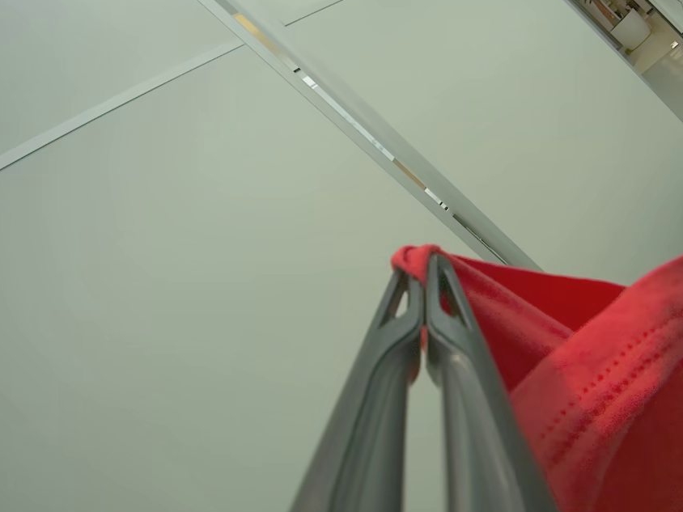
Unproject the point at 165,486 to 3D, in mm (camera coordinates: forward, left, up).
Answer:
(466, 191, -254)

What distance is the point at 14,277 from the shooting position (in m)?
0.512

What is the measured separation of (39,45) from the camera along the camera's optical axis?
65.8 cm

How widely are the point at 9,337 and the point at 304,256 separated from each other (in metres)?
0.349

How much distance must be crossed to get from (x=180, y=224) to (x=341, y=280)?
9.42 inches

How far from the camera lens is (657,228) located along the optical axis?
0.882m

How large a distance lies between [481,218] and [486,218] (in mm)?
13

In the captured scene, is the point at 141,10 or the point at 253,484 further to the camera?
the point at 141,10

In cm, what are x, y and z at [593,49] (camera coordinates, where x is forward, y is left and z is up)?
(109.1, -79.0, 65.7)

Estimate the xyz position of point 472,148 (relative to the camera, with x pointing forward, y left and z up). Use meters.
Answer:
(0.803, -0.280, 0.232)

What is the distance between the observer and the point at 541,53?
999 mm

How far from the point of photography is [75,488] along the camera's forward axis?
44.4cm

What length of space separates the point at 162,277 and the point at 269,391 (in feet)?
0.666

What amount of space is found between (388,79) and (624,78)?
2.843ft

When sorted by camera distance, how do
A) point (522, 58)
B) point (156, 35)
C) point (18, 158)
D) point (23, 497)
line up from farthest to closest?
point (522, 58)
point (156, 35)
point (18, 158)
point (23, 497)

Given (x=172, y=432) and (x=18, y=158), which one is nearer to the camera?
(x=172, y=432)

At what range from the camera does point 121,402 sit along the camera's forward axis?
0.484 metres

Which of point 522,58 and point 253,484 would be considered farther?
point 522,58

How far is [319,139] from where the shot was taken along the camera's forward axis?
70.6 centimetres

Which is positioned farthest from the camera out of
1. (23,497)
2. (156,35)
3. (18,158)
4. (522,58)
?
(522,58)

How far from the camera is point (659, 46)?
3162 mm

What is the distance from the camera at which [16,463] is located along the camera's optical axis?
0.439 meters

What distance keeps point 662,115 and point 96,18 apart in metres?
1.490
